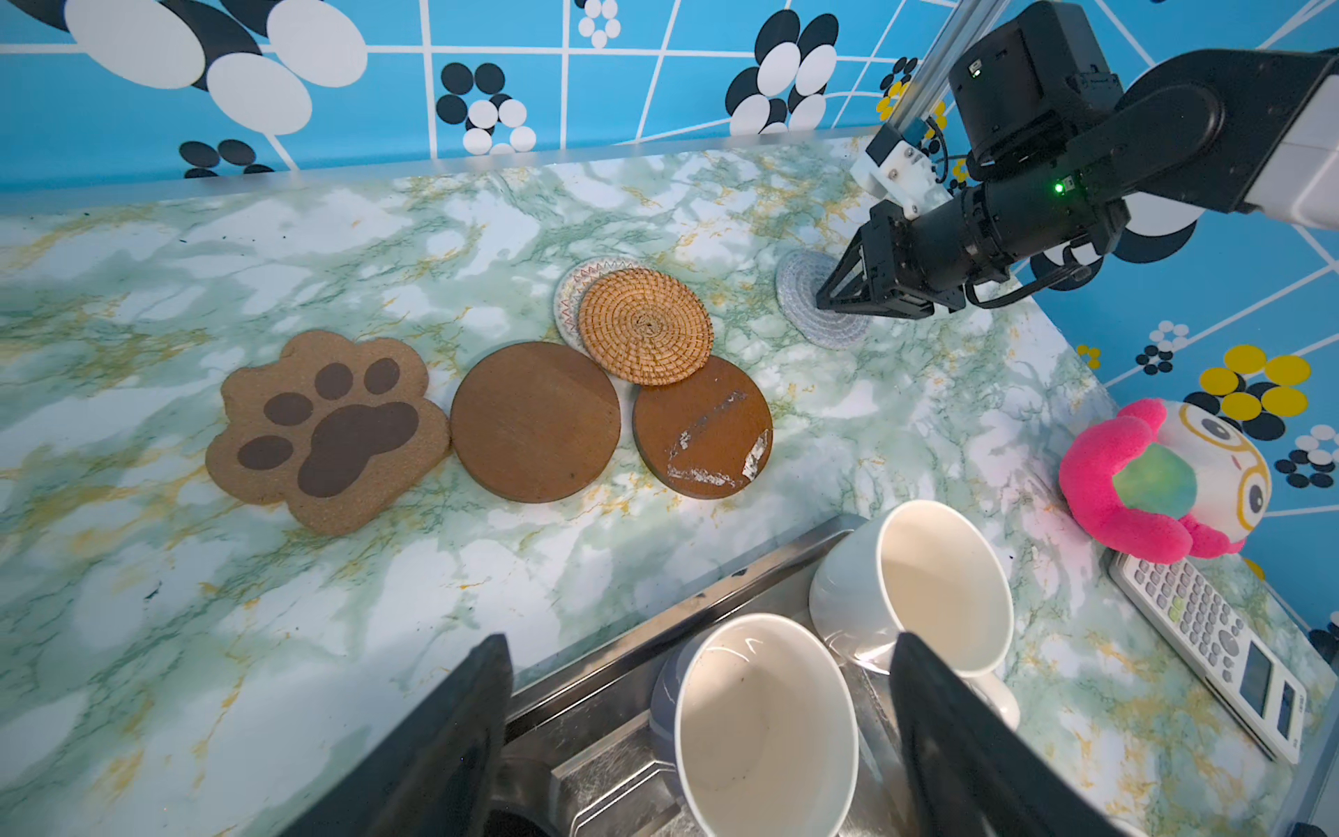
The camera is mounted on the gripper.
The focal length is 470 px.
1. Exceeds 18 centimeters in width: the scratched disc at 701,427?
No
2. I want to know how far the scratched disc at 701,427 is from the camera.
35.1 centimeters
